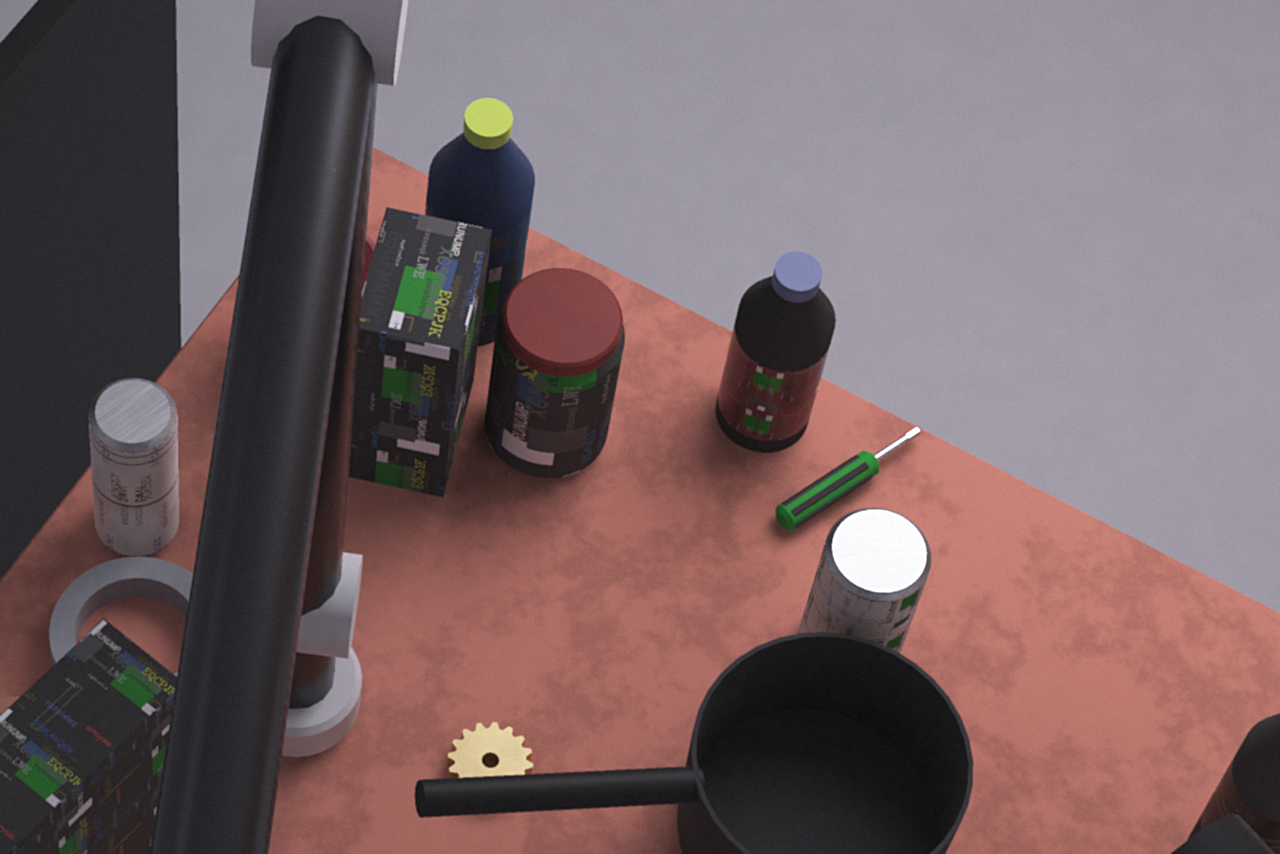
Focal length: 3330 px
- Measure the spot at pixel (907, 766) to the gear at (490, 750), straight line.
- 0.26 meters.
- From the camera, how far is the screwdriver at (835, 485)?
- 2.18 meters.
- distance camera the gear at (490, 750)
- 2.05 meters.
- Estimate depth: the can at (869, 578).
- 2.02 meters.
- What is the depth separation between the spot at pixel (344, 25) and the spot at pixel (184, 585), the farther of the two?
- 0.56 meters.
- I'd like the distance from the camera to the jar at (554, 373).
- 2.07 meters.
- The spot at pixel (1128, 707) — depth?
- 2.13 meters.
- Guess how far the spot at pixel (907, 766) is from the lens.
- 2.09 meters.
